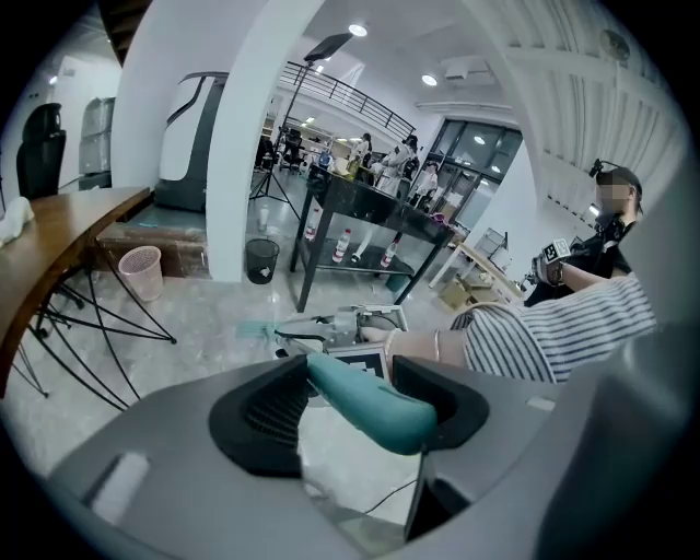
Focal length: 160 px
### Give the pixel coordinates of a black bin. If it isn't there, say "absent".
(x=259, y=259)

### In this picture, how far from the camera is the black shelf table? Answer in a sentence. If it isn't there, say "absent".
The black shelf table has a depth from the camera of 765 mm.

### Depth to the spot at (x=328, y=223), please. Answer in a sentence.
From the viewpoint of this photo, the spot at (x=328, y=223) is 740 mm away.

